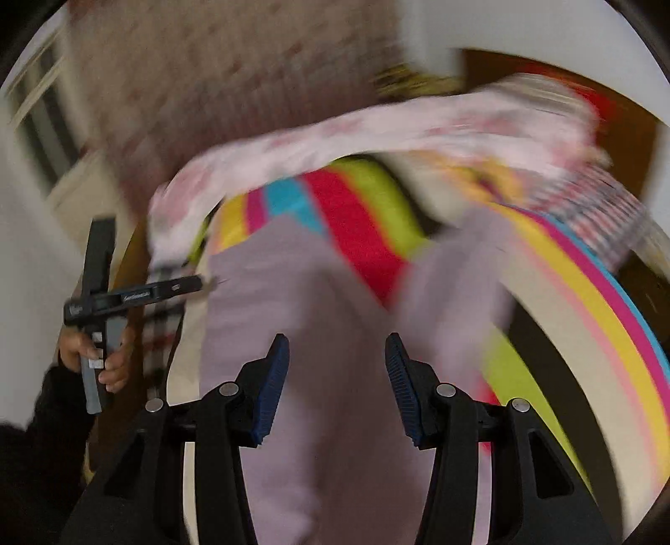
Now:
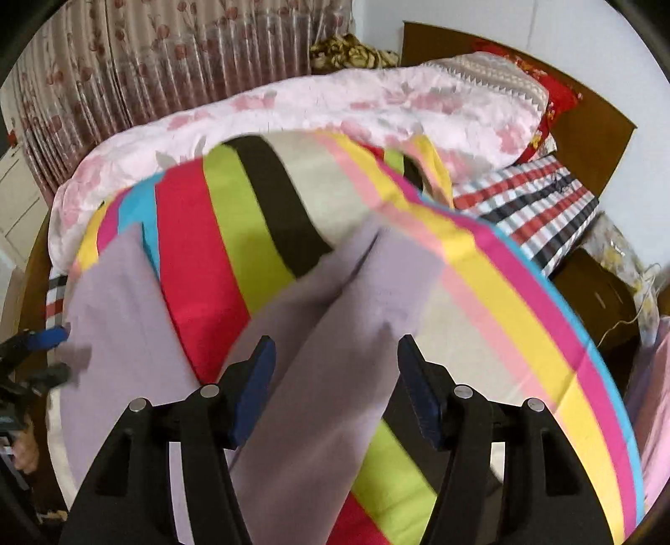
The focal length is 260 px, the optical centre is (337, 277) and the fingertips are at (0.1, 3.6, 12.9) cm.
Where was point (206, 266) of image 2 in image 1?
[369, 240]
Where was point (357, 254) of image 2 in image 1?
[478, 233]
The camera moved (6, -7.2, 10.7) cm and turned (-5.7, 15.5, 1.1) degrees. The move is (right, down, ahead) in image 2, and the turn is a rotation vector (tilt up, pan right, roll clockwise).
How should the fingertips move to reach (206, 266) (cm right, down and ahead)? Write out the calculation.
Match in image 1: (369, 240)
Lens distortion: too large to triangulate
Depth ≈ 20.0 cm
Right of the camera ≈ -11.1 cm
Down from the camera ≈ -0.9 cm
From the fingertips = (right, down, depth) - fingertips = (-11.1, -0.9, 20.0) - (0.1, 3.6, 12.9) = (-11.2, -4.5, 7.1) cm
Between the fingers? no
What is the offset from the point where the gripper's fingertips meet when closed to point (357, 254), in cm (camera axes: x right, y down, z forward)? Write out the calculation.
Match in image 1: (478, 233)
Lens distortion: too large to triangulate
Depth ≈ 18.6 cm
Right of the camera = (x - centre x) × depth / focal length = (357 - 337) × 18.6 / 260 = 1.4 cm
Down from the camera = (y - centre y) × depth / focal length = (254 - 277) × 18.6 / 260 = -1.6 cm
From the fingertips = (right, down, depth) - fingertips = (1.4, -1.6, 18.6) - (0.1, 3.6, 12.9) = (1.3, -5.2, 5.7) cm
Between the fingers? no
